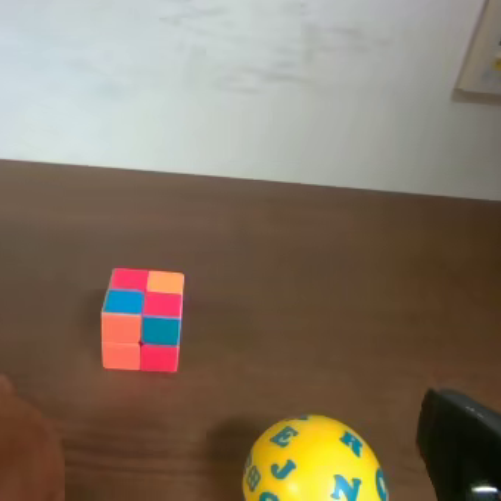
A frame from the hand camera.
Operator: Suppose someone pokes the colour cube at (x=142, y=310) so it slides left in the picture; does it go away from the centre or toward the centre of the frame?
Robot: away from the centre
Operator: Within the frame, could more equal-width items be lined up side by side to the right of the colour cube at (x=142, y=310) than to its left?
Robot: yes
Operator: Suppose you list the objects from nearest to farthest relative to the camera. Is the colour cube at (x=142, y=310) listed earlier than the yellow letter ball?
Robot: no
Operator: A caption banner slides in from one edge of the photo. From which edge, bottom or top, must it come to cover the colour cube at (x=142, y=310) before the yellow letter ball?
Robot: top
Operator: Suppose a person claims the colour cube at (x=142, y=310) is closer to the lens than the yellow letter ball. Is that person wrong or right?
Robot: wrong
